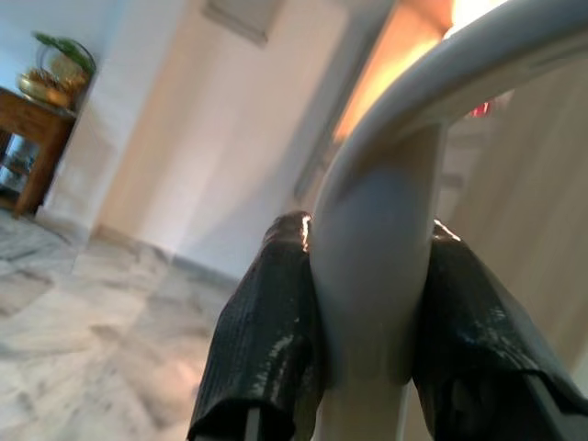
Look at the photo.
Find the real distance, not the image one, between the white dustpan handle at (x=376, y=277) and the spot at (x=339, y=398). [centimeters] Just the number.
2.8
Measure how much further back the spot at (x=563, y=228) is relative to the white dustpan handle at (x=376, y=277). [centimeters] Just the number.
70.6
Check whether the spot at (x=45, y=428) lies at a greater depth than the spot at (x=341, y=206).
Yep.
Would you say the spot at (x=412, y=383) is behind the spot at (x=524, y=156), depth-wise, from the camera's view?
Nope.
How far into the scene is the spot at (x=339, y=398), counting from the camera? [centimeters] Just the number.
7.1
